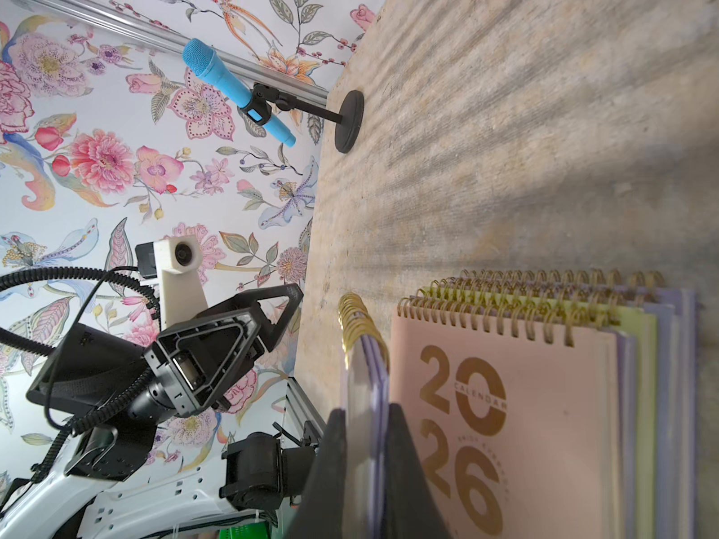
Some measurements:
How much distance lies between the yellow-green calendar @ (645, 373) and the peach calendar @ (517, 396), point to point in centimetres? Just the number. 5.0
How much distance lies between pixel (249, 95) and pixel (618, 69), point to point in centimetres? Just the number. 54.1
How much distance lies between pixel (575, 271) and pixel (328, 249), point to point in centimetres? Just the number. 50.1
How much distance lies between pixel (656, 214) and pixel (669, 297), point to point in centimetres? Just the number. 4.4
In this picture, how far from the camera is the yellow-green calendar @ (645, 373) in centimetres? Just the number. 12.7
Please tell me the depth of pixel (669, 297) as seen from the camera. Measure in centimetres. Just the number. 14.1
